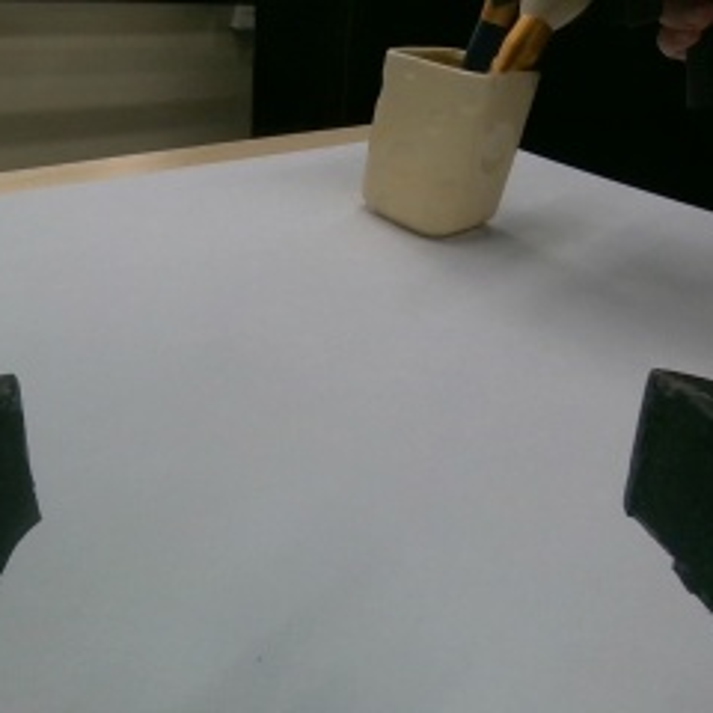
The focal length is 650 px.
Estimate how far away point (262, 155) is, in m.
0.617
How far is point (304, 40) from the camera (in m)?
1.385
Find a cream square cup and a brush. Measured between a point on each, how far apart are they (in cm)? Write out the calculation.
Cream square cup: at (450, 111), depth ≈ 39.6 cm
Brush: at (524, 37), depth ≈ 39.8 cm
Difference in the image plane ≈ 6.7 cm
Depth difference = 39.8 - 39.6 = 0.2 cm
Total distance = sqrt(difference in the image plane^2 + depth difference^2) = sqrt(6.7^2 + 0.2^2) = 6.7 cm
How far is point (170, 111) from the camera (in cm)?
173.2
